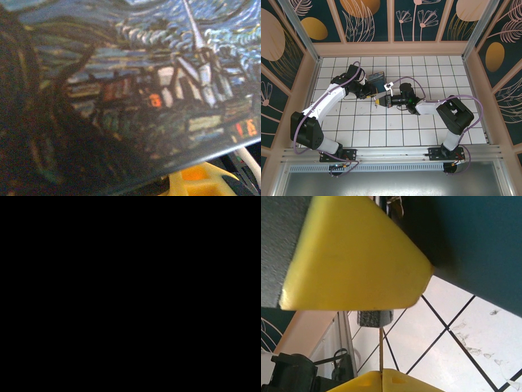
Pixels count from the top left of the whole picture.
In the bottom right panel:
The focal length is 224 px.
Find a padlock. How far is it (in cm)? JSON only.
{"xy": [375, 318], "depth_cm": 7.3}
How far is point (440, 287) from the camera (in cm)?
32.8
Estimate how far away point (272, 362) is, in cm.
35.6
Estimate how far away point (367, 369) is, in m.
0.41
